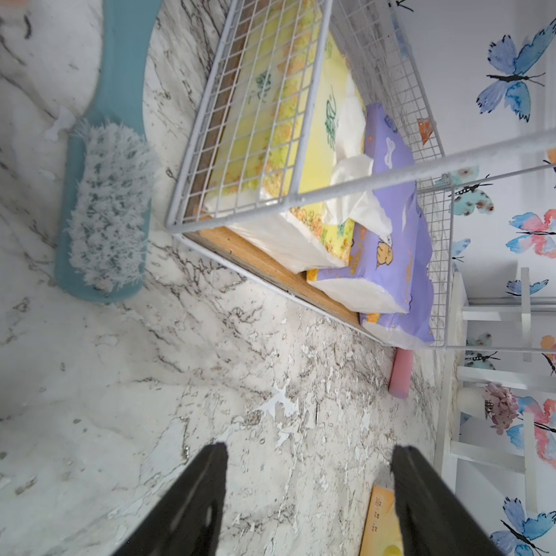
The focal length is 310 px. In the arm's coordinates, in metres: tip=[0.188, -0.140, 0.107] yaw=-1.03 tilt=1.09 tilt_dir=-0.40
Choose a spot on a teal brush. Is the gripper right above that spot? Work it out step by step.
Teal brush: pixel (111, 161)
Where the gripper would land: (135, 406)
Offset right in the image ≈ -0.022 m
Offset up in the image ≈ 0.102 m
Image right, in the arm's axes = (cos(yaw), sin(yaw)) = (cos(-1.03), sin(-1.03)) = (0.515, -0.857)
Image up, in the arm's axes = (-sin(yaw), cos(yaw)) = (0.857, 0.515)
Move = offset right × image right + offset up × image up = -0.022 × (0.515, -0.857) + 0.102 × (0.857, 0.515) = (0.076, 0.071) m
New position = tip + move = (0.188, -0.140) + (0.076, 0.071) = (0.264, -0.069) m
Distance to move = √(0.076² + 0.071²) = 0.104 m
Lined up (within 0.02 m)? 0.104 ≥ 0.02, so no
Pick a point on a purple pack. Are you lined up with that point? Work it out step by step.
Purple pack: pixel (371, 286)
Where the gripper would land: (135, 406)
Offset right in the image ≈ 0.127 m
Offset up in the image ≈ 0.059 m
Image right, in the arm's axes = (cos(yaw), sin(yaw)) = (cos(-1.03), sin(-1.03)) = (0.515, -0.857)
Image up, in the arm's axes = (-sin(yaw), cos(yaw)) = (0.857, 0.515)
Move = offset right × image right + offset up × image up = 0.127 × (0.515, -0.857) + 0.059 × (0.857, 0.515) = (0.116, -0.078) m
New position = tip + move = (0.188, -0.140) + (0.116, -0.078) = (0.304, -0.218) m
Distance to move = √(0.116² + (-0.078)²) = 0.140 m
Lined up (within 0.02 m)? 0.140 ≥ 0.02, so no
